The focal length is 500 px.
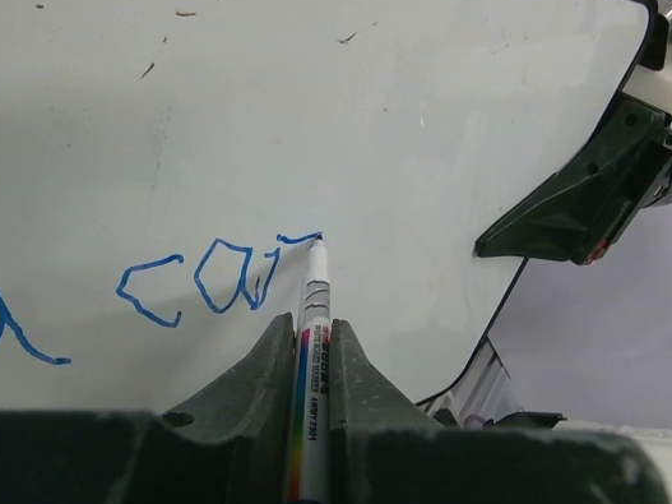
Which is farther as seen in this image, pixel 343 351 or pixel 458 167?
pixel 458 167

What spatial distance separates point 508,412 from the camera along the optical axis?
2.285ft

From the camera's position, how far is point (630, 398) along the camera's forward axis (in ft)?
2.178

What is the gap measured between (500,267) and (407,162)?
147mm

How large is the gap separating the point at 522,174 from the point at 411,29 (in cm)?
13.2

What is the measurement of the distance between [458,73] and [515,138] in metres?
0.066

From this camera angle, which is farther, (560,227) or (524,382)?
(524,382)

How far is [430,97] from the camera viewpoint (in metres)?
0.201

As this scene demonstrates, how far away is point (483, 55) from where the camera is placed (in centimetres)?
20.2

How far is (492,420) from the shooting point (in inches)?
25.55

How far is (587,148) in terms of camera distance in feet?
0.953

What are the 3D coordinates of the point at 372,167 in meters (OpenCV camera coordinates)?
(0.015, -0.035, 0.208)

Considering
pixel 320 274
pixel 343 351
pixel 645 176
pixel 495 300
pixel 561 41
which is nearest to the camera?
pixel 343 351

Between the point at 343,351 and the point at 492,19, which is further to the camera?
the point at 492,19

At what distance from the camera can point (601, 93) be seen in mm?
267

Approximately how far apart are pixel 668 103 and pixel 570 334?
46.2 cm

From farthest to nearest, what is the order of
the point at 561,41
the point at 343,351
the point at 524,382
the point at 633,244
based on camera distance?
the point at 524,382, the point at 633,244, the point at 561,41, the point at 343,351

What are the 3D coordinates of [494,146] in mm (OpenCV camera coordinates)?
(78, -52, 246)

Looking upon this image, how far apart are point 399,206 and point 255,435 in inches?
7.07

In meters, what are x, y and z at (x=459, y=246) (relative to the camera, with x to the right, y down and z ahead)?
(0.071, -0.003, 0.289)

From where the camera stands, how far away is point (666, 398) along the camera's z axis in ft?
2.101

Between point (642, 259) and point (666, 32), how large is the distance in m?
0.412

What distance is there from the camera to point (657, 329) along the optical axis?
0.619m
